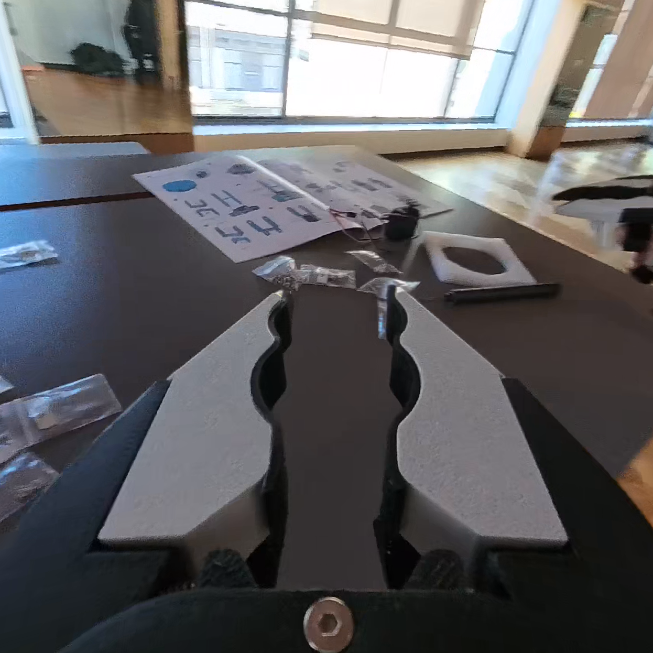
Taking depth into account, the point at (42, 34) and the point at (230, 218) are 2.652 m apart.
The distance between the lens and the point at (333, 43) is 4.025 m.
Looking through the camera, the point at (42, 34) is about 2.324 m away.
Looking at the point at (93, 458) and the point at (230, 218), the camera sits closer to the point at (93, 458).
